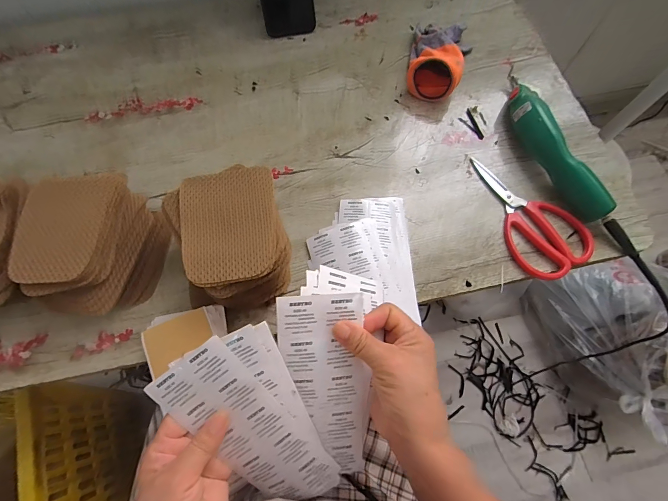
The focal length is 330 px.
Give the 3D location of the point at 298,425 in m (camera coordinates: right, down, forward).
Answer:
(-0.031, 0.152, 0.292)

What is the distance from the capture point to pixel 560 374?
2.737ft

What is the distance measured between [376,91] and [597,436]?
0.95m

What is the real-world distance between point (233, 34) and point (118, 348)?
52.0cm

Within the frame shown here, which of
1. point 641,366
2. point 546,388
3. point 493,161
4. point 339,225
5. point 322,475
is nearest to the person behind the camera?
point 322,475

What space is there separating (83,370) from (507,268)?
1.655 ft

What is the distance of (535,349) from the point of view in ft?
2.95

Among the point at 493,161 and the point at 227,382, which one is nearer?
the point at 227,382

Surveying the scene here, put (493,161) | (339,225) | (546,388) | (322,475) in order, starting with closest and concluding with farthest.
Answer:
(322,475) < (339,225) < (493,161) < (546,388)

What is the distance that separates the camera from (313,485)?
303 millimetres

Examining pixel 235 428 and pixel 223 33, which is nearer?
pixel 235 428

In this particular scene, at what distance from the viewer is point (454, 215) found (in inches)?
17.25

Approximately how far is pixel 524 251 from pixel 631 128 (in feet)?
3.96

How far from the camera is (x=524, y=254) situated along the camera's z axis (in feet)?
1.40

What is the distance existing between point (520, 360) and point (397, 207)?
2.347 ft

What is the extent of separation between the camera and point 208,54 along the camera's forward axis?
550 mm

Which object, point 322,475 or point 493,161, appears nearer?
point 322,475

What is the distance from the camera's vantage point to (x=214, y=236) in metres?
0.33

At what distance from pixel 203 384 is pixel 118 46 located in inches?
23.25

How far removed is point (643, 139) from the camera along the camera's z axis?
1150 millimetres

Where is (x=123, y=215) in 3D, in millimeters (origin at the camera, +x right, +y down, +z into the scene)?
(-238, -40, 378)

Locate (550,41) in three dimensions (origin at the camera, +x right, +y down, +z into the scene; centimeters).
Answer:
(62.7, -60.4, 96.7)

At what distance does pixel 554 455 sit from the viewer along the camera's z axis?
0.80 metres
